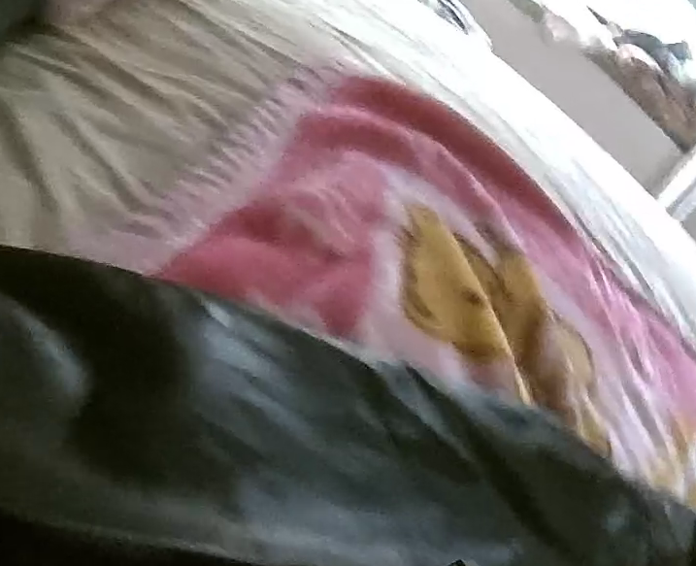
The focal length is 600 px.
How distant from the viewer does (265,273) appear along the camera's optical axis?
0.944 ft

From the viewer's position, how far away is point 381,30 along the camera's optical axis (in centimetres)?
94.4

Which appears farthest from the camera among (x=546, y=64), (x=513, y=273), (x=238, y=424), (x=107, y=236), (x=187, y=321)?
(x=546, y=64)

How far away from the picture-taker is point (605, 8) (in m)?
2.45

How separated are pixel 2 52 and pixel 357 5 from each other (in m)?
0.80

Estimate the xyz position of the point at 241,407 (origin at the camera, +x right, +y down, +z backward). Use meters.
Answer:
(-0.036, 0.042, -0.197)

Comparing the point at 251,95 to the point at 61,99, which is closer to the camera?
the point at 61,99

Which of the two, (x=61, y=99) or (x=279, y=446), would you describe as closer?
(x=279, y=446)

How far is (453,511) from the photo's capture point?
0.714 feet

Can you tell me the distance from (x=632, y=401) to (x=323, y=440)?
362 mm

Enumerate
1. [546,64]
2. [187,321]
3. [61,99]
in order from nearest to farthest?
1. [187,321]
2. [61,99]
3. [546,64]

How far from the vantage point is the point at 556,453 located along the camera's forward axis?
278mm

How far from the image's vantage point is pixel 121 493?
150 mm

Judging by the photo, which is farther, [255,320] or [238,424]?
[255,320]

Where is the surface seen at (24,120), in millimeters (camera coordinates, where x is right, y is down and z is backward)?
(-178, -102, -303)

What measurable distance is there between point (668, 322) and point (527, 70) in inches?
83.39

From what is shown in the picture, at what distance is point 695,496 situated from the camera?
1.430 feet

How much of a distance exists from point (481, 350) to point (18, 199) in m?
0.26

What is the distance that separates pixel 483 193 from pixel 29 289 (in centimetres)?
41.3

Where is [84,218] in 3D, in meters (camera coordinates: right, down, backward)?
(-0.124, -0.034, -0.269)

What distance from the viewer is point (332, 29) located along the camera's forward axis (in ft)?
2.53

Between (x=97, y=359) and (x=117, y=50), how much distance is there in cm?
33.1

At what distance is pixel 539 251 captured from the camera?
533 millimetres
